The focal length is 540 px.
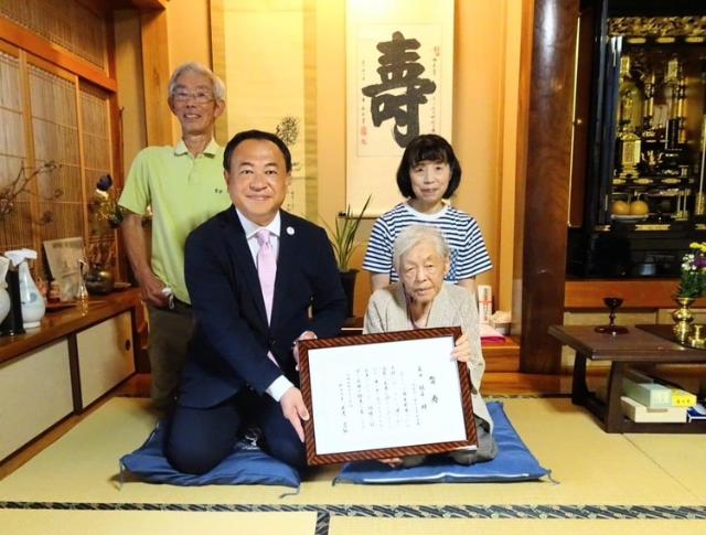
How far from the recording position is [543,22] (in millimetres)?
2896

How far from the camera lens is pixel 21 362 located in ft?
7.00

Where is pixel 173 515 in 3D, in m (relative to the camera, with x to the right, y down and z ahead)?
(-0.54, 0.75, 1.62)

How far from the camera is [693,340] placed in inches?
92.3

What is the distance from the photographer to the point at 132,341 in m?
3.11

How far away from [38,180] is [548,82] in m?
2.75

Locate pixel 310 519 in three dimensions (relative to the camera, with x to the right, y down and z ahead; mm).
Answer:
(-126, 746, 1595)

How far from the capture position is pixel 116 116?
3604 mm

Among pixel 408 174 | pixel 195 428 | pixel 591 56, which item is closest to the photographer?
pixel 195 428

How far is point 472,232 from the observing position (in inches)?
89.5

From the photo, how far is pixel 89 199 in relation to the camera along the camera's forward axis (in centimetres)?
329

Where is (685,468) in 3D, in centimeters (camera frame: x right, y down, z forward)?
(119, 72, 192)

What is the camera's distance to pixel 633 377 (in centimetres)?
242

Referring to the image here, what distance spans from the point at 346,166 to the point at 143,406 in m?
2.04

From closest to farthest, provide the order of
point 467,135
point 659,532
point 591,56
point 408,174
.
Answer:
1. point 659,532
2. point 408,174
3. point 591,56
4. point 467,135

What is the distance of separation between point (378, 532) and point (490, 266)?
1.23 meters

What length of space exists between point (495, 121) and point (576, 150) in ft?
2.07

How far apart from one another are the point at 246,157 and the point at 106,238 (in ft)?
7.20

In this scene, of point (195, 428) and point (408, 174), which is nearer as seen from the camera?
point (195, 428)

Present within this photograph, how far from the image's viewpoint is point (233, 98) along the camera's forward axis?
3672 mm

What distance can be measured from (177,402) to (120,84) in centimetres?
257

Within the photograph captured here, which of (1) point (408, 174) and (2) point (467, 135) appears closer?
(1) point (408, 174)

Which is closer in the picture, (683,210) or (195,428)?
(195,428)
